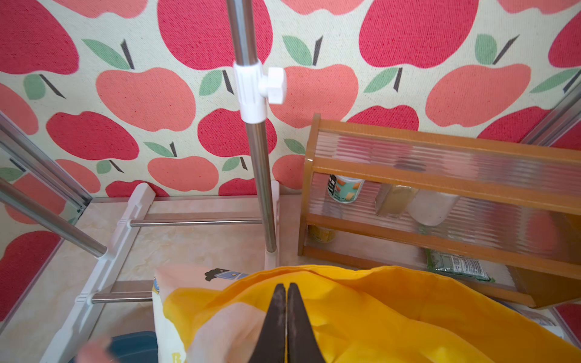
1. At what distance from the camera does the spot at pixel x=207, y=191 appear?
Around 607 mm.
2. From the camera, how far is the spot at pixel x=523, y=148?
I'd estimate 286 mm.
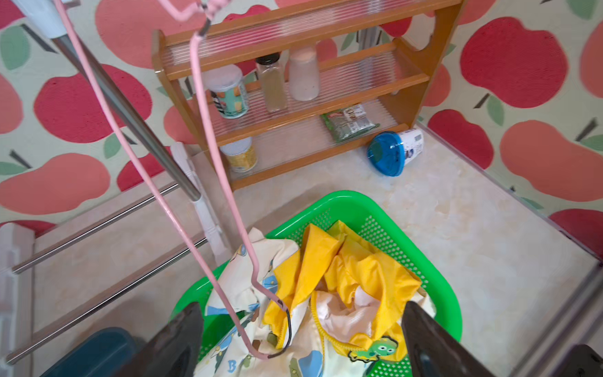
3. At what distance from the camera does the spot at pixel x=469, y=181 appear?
Around 524 mm.
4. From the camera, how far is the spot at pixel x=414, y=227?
I'd estimate 479 mm.
